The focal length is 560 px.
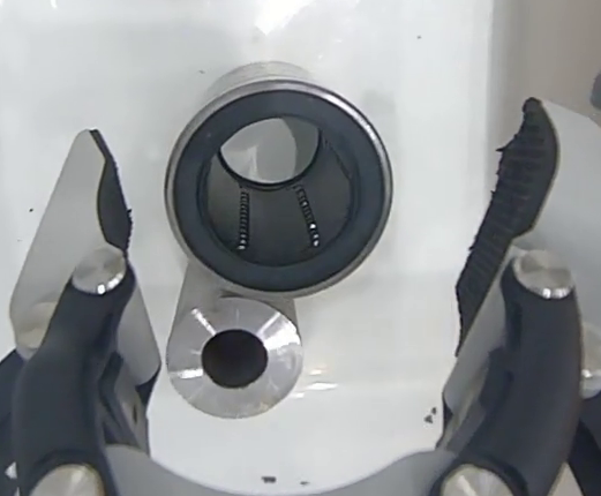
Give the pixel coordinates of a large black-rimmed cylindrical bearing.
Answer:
(276, 192)

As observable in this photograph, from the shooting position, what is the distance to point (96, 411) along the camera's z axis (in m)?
0.075

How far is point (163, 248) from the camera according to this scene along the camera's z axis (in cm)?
19.8

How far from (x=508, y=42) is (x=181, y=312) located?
0.444 feet

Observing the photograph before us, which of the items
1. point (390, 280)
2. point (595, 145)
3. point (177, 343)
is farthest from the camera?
point (390, 280)

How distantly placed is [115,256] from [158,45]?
0.104 meters

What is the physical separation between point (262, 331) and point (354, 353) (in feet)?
0.230

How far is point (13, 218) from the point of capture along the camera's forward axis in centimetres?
18.9

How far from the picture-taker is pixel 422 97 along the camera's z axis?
0.605 ft

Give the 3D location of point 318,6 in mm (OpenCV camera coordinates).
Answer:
(5, -79, 170)

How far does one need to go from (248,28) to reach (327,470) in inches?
6.86

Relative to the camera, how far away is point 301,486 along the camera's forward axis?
24.2 cm

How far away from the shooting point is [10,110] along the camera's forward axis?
0.175 metres

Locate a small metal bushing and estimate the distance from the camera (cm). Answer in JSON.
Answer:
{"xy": [235, 358], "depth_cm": 16.4}

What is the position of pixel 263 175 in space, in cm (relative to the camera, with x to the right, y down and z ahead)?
(-1.4, -2.5, 18.9)

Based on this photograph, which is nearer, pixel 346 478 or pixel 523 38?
pixel 523 38

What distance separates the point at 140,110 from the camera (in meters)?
0.178

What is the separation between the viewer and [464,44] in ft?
0.584

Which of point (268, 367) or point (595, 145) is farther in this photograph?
point (268, 367)
